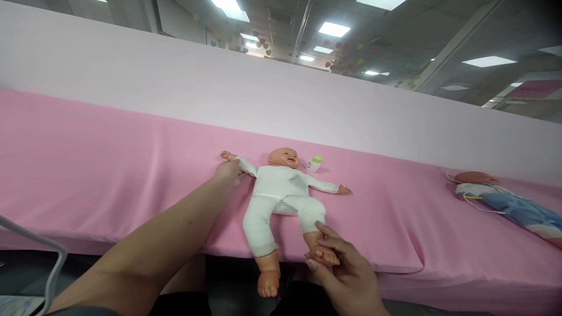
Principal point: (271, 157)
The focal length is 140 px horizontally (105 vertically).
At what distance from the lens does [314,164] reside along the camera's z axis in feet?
1.902

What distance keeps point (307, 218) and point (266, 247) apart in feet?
0.340

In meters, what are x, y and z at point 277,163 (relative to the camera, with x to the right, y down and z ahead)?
(0.020, 0.027, 0.488)

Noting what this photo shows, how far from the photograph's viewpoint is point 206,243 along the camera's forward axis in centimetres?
29.0

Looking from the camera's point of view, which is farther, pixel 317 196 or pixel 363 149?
pixel 363 149

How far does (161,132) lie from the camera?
657 mm

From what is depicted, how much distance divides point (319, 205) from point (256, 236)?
14.9 centimetres

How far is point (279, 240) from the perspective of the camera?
321 millimetres

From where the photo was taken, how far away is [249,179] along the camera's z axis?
46.7cm

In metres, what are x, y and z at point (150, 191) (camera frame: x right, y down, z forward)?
(-0.327, 0.120, 0.377)

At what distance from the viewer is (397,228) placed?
406 mm

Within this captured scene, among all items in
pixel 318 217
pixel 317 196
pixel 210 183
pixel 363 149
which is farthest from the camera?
pixel 363 149

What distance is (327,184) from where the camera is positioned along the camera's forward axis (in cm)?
48.1

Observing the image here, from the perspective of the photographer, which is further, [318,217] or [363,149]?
[363,149]

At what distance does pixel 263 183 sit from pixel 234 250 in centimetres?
20.0

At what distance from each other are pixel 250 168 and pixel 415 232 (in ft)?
1.830

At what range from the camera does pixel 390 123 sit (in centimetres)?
94.1

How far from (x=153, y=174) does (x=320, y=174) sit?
59.0cm

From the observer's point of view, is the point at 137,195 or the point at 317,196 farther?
the point at 317,196

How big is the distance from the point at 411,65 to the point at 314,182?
265.7 cm

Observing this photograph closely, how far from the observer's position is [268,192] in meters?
0.371

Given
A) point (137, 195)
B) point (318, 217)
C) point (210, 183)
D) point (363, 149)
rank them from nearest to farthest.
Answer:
1. point (318, 217)
2. point (210, 183)
3. point (137, 195)
4. point (363, 149)

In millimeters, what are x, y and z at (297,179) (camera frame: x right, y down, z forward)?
(81, 91, 436)
